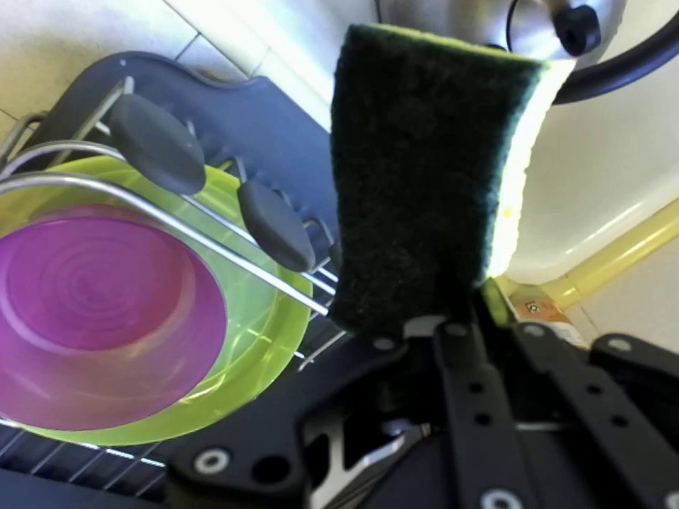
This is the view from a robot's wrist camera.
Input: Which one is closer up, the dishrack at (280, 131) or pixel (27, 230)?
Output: pixel (27, 230)
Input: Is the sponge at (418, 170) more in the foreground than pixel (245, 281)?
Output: yes
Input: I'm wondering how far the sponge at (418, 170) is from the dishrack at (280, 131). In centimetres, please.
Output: about 19.4 centimetres
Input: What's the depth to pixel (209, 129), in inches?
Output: about 12.2 inches
